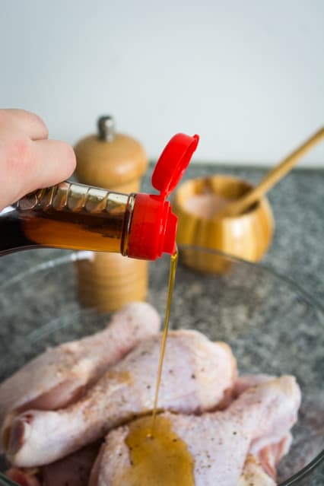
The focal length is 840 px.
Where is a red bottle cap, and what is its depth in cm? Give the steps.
Pixel: (155, 206)
Endpoints: (141, 258), (182, 133)
Apparent size = √((182 - 141)² + (258 - 133)²) = 132 px
Real size ≈ 5.7 cm
Depth = focal length · real size / apparent size = 840 · 5.7 / 132 = 36.3 cm
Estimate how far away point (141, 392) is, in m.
0.509
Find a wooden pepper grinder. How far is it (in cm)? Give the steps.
Pixel: (122, 177)
Endpoints: (109, 116), (112, 309)
Apparent size = √((112 - 109)² + (309 - 116)²) = 193 px
Real size ≈ 14.3 cm
Depth = focal length · real size / apparent size = 840 · 14.3 / 193 = 62.2 cm
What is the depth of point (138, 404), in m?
0.506
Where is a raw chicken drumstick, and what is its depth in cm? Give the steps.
Pixel: (128, 396)
Endpoints: (7, 451), (230, 351)
Apparent size = √((230 - 7)² + (451 - 351)²) = 244 px
Real size ≈ 14.9 cm
Depth = focal length · real size / apparent size = 840 · 14.9 / 244 = 51.3 cm
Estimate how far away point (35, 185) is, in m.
0.356
